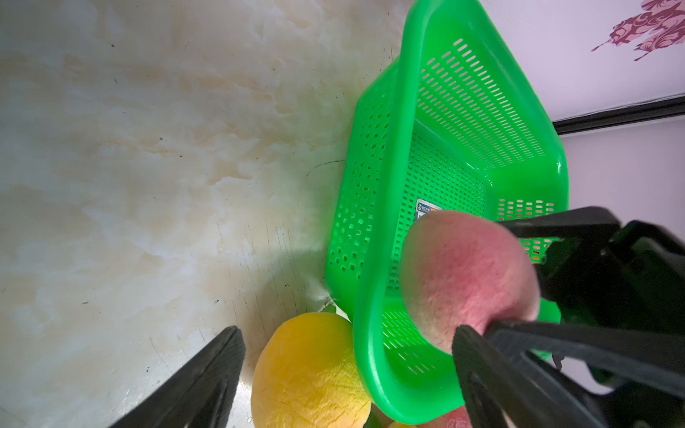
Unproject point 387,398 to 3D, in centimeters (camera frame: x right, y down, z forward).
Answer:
(2.2, 8.9, 11.8)

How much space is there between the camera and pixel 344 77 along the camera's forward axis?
0.722ft

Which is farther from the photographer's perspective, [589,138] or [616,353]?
[589,138]

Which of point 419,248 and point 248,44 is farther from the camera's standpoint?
point 248,44

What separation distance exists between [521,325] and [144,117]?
21.6 cm

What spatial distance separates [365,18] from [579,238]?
0.801 ft

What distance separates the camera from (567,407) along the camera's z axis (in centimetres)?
10.3

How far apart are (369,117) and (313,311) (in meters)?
0.16

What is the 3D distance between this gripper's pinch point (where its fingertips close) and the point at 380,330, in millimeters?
31

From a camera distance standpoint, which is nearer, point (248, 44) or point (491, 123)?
point (248, 44)

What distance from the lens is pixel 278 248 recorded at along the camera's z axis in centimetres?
18.4

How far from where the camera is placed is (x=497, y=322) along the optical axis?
0.11 m

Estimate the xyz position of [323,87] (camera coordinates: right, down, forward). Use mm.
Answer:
(-18, -96, 207)

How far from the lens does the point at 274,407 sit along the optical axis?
0.13 metres

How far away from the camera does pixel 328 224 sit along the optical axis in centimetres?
21.2

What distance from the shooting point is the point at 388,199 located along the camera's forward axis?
0.403 feet

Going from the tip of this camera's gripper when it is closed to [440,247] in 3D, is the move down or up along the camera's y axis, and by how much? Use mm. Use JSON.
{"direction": "up", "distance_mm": 30}

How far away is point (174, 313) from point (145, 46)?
14.6 centimetres

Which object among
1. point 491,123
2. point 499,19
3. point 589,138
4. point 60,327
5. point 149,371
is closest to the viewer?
point 60,327

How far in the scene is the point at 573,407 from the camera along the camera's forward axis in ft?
0.34

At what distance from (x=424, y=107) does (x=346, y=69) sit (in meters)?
0.09

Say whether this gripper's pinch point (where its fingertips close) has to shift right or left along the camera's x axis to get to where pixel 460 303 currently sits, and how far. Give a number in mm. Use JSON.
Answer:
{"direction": "right", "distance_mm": 56}

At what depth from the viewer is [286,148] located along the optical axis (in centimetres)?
18.7

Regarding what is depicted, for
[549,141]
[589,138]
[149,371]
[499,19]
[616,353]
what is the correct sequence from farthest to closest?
[589,138]
[499,19]
[549,141]
[149,371]
[616,353]

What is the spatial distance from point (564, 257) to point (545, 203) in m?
0.25

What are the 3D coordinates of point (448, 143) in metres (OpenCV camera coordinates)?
(0.136, -0.077, 0.313)

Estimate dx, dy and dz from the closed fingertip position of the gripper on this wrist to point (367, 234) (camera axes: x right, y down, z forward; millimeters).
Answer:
(14, -34, 55)
